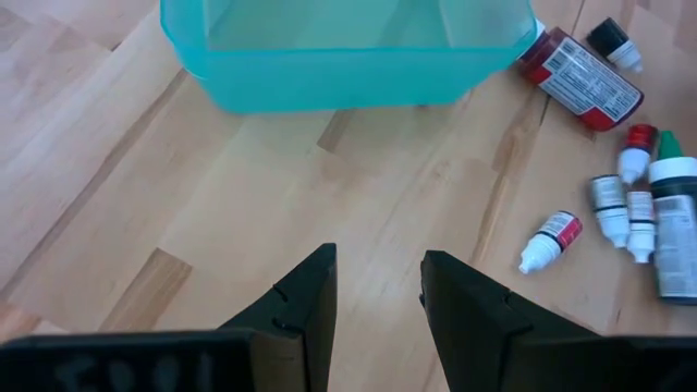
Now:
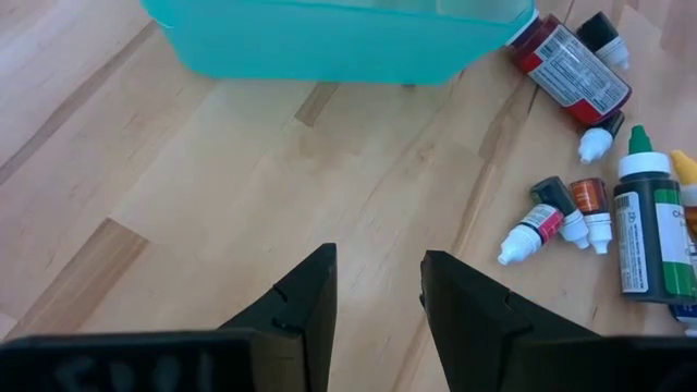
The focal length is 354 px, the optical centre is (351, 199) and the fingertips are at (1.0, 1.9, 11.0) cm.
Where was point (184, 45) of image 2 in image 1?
[216, 89]
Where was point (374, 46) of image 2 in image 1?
[386, 76]
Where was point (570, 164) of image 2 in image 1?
[585, 172]
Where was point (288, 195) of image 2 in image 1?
[314, 217]
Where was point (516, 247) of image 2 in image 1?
[535, 256]
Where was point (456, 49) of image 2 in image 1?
[464, 73]
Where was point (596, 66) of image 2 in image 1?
[605, 75]
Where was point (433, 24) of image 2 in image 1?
[440, 55]
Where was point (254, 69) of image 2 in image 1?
[278, 104]
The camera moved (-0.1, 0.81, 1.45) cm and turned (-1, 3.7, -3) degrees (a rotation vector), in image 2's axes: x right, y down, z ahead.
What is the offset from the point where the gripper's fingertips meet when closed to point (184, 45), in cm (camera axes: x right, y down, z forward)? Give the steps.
Match in image 1: (216, 89)
Lens distortion: small, but the parallax is too slight for a reliable depth
Estimated depth ≈ 16.8 cm
Right of the camera = (x - centre x) · depth / focal length = (184 - 351) · 16.8 / 354 = -7.9 cm
Down from the camera = (y - centre y) · depth / focal length = (45 - 199) · 16.8 / 354 = -7.3 cm
Offset = (right, down, depth) - fingertips = (-7.9, -7.3, 16.8) - (1.0, 1.9, 11.0) = (-8.9, -9.2, 5.8) cm
Would closing now pinch that exact spot? no
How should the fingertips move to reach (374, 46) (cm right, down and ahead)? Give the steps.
Match in image 1: (386, 76)
Lens distortion: small
Without the rotation = (386, 76) rotated by (1, -3.7, 3) degrees = (370, 71)
Disparity in y = 71 - 46 = 25 px
Pixels from centre = 71 - 199 = -128 px
Depth = (focal length · move down - pixels from centre · move ahead) / disparity = (354 · 0.81 - (-128) · 1.45) / 25 = (286.74 - (-185.6)) / 25 = 472.34 / 25 = 18.9 cm
Right of the camera = (x - centre x) · depth / focal length = (374 - 351) · 18.9 / 354 = 1.2 cm
Down from the camera = (y - centre y) · depth / focal length = (46 - 199) · 18.9 / 354 = -8.2 cm
Offset = (right, down, depth) - fingertips = (1.2, -8.2, 18.9) - (1.0, 1.9, 11.0) = (0.2, -10.1, 7.9) cm
Would closing now pinch that exact spot? no
